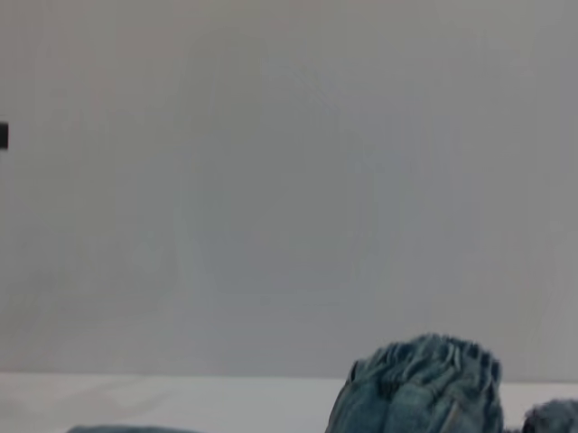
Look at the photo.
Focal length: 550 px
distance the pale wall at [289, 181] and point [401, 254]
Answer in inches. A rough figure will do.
approx 5 in

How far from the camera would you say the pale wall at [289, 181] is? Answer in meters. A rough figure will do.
0.48 m or so.

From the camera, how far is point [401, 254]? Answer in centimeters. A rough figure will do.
The camera is 45 cm from point [401, 254].

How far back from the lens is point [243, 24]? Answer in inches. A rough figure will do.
19 in from the camera.

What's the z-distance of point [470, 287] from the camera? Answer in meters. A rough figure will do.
0.44 m from the camera.

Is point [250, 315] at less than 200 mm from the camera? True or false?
False

